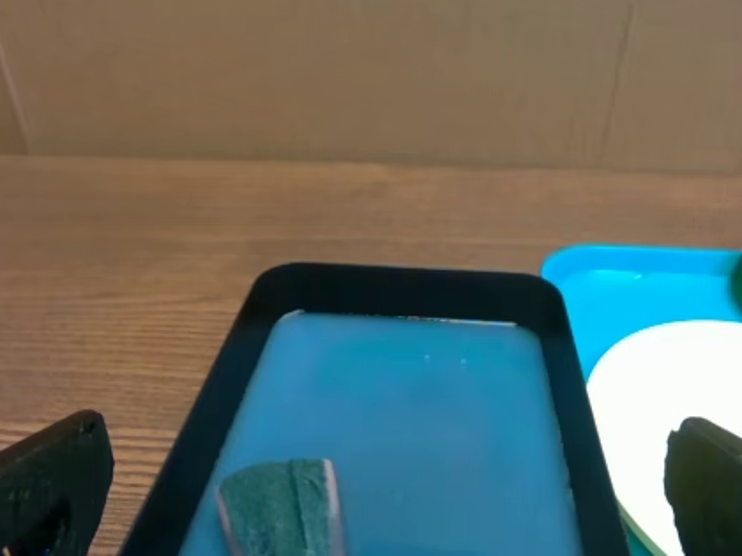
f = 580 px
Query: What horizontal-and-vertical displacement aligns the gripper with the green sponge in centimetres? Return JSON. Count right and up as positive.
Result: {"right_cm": -4.5, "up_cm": -12.8}
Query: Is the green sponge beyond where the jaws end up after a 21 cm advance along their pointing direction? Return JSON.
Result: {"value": false}
